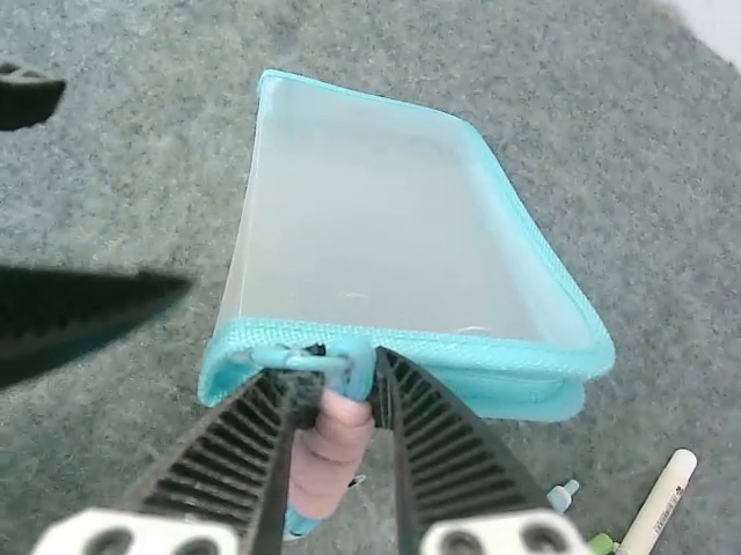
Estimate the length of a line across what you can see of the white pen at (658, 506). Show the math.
Real size ≈ 1.5 cm
Edge pixels: (646, 499), (671, 513)
Apparent size = √((671 - 646)² + (513 - 499)²) = 29 px
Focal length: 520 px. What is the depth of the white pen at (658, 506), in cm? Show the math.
Distance from the camera = focal length · real size / apparent size = 520 · 1.5 / 29 = 26.9 cm
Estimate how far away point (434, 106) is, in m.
0.333
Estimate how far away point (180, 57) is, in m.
0.329
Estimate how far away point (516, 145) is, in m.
0.327
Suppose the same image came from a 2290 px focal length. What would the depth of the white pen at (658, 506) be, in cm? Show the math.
Distance from the camera = focal length · real size / apparent size = 2290 · 1.5 / 29 = 118.4 cm
